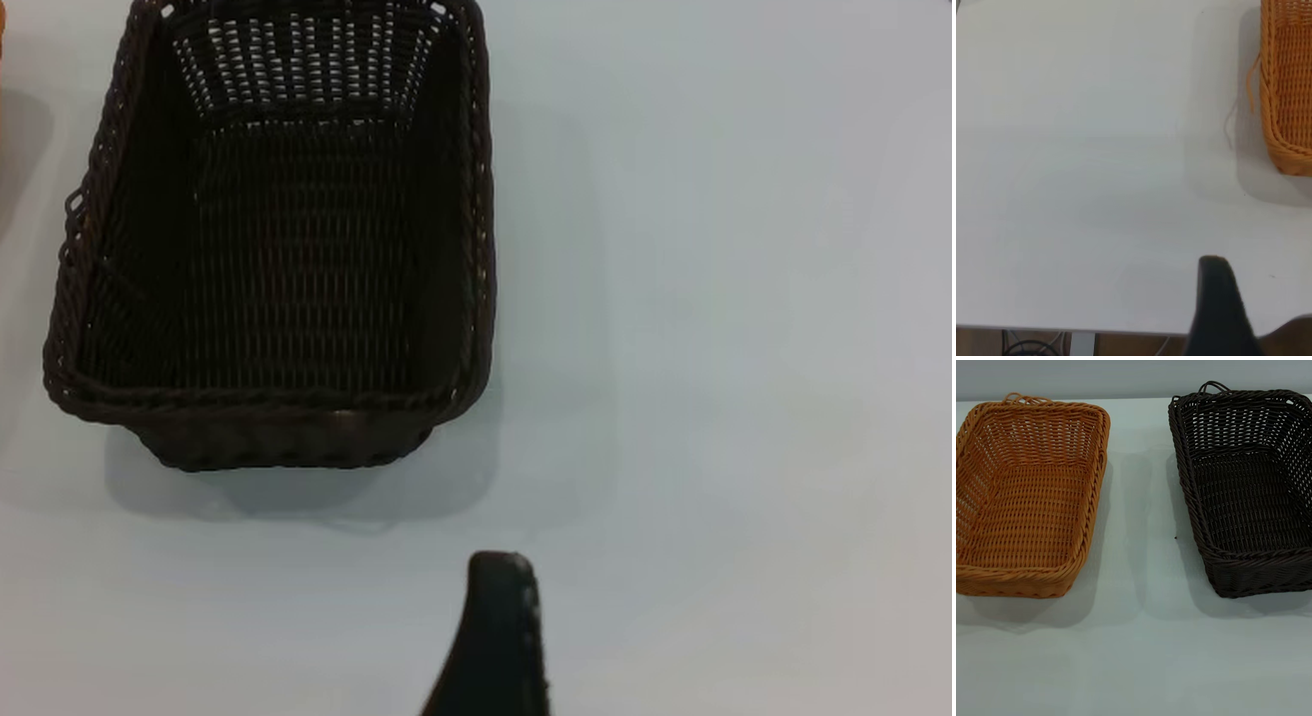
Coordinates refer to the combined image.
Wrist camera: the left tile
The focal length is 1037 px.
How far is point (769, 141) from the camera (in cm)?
63.8
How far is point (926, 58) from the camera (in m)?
0.673
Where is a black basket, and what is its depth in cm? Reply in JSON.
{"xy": [286, 211], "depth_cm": 60.6}
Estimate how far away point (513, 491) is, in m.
0.514
